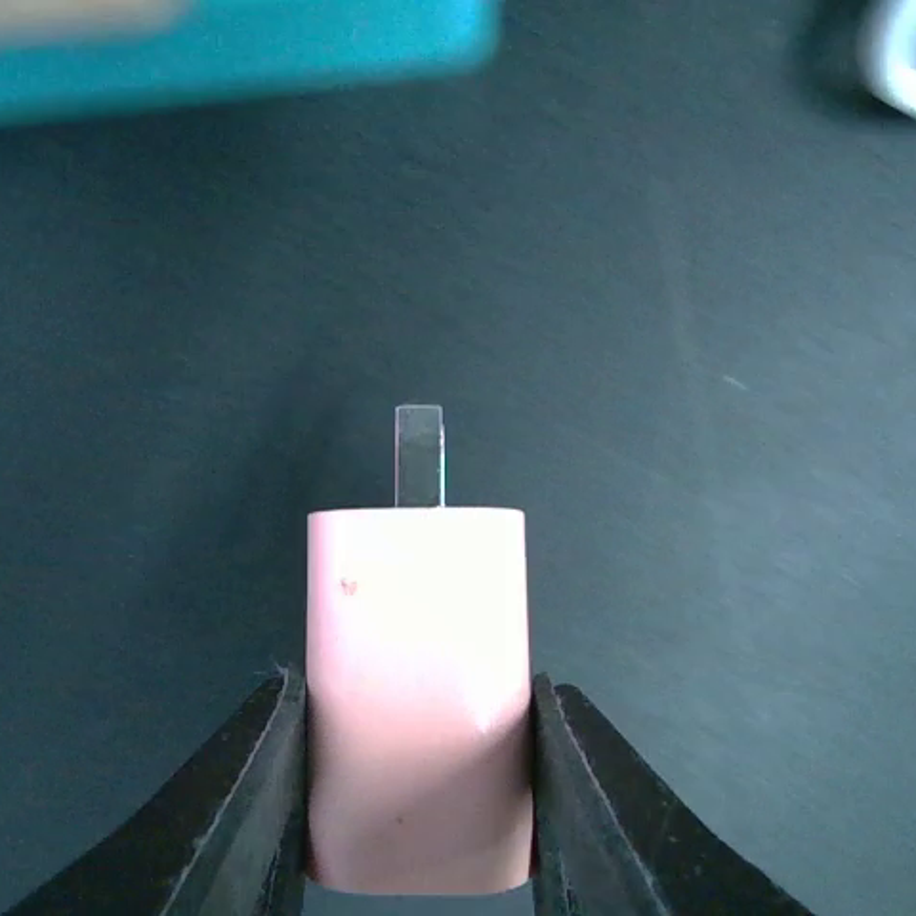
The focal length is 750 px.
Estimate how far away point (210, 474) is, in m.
0.158
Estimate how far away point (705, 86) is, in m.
0.153
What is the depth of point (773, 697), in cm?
15.1
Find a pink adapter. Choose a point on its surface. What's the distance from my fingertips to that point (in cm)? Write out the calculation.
Where the fingertips would meet: at (419, 719), depth: about 9.6 cm
Pink adapter: at (420, 743), depth: about 8.0 cm
Forward = object depth - fingertip depth = 8.0 - 9.6 = -1.6 cm
Right of the fingertips: about 0.0 cm
Down from the fingertips: about -0.3 cm
Distance = sqrt(forward^2 + right^2 + down^2) = sqrt((-1.6)^2 + 0.0^2 + (-0.3)^2) = 1.6 cm
